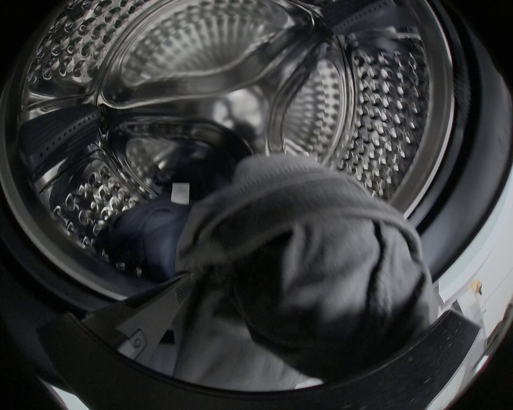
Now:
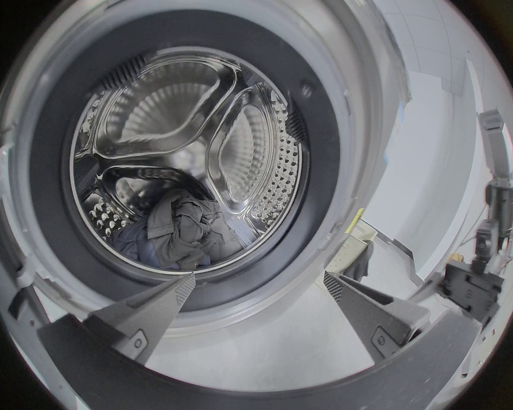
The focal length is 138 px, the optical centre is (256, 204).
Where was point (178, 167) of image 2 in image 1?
[221, 120]
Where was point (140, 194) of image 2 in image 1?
[160, 164]
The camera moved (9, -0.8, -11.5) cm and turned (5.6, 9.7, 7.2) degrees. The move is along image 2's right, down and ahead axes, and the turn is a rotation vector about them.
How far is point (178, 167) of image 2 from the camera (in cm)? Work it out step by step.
Match in image 1: (221, 120)
Lens distortion: too large to triangulate
Depth ≈ 31.6 cm
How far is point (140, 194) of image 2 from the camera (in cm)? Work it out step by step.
Match in image 1: (160, 164)
Lens distortion: too large to triangulate
Depth ≈ 31.7 cm
